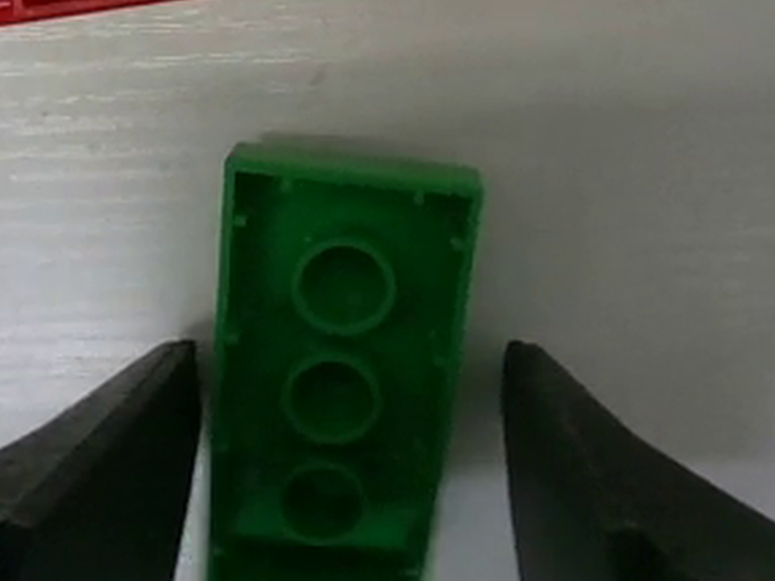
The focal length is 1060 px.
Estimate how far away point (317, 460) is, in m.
0.140
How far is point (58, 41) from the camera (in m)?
0.136
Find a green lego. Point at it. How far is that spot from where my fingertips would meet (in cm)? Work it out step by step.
Where the fingertips would meet: pixel (346, 372), depth ~ 14.9 cm
Green lego: pixel (344, 249), depth ~ 13.3 cm
Ahead = object depth - fingertip depth = 13.3 - 14.9 = -1.6 cm
Right of the fingertips ~ 0.0 cm
Down from the fingertips ~ -1.7 cm
Distance = sqrt(ahead**2 + right**2 + down**2) = sqrt((-1.6)**2 + 0.0**2 + (-1.7)**2) = 2.3 cm
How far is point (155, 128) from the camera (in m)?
0.139
